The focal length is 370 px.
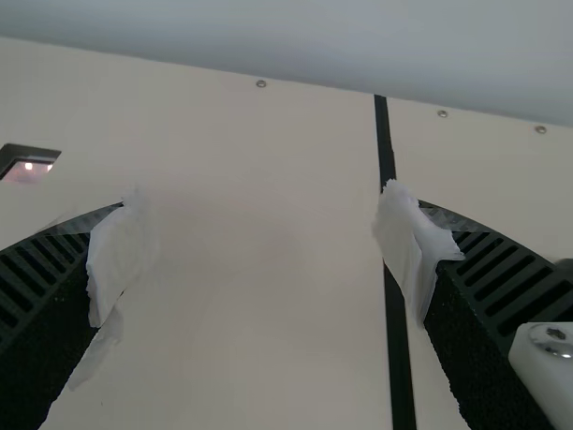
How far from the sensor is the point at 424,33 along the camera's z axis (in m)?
0.497

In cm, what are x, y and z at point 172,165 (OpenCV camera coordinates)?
(-12.3, -5.4, 39.8)

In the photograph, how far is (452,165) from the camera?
1.463 ft

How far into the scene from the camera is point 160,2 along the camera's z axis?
1.663 feet

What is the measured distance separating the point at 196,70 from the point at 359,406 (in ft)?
1.477

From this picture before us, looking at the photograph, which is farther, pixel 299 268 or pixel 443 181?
pixel 443 181

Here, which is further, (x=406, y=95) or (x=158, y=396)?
(x=406, y=95)

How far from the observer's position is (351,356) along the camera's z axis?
29.7 cm

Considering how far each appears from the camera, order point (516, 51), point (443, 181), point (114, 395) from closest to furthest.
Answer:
1. point (114, 395)
2. point (443, 181)
3. point (516, 51)

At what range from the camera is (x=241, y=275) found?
12.96 inches

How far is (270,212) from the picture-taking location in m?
0.374

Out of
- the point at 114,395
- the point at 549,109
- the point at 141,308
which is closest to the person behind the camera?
the point at 114,395

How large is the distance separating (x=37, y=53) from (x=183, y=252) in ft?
1.248

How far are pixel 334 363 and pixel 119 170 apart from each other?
286 millimetres

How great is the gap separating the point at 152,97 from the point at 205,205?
18.7 centimetres

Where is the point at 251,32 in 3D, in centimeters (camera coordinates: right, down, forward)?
(-5.0, -26.2, 52.4)

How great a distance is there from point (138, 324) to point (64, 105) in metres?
0.299

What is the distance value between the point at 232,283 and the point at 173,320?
57 mm

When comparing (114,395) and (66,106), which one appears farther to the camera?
(66,106)

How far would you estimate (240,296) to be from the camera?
318mm

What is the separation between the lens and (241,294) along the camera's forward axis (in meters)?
0.319

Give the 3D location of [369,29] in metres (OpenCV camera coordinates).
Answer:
(0.115, -0.257, 0.503)

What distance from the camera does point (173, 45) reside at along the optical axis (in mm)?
550
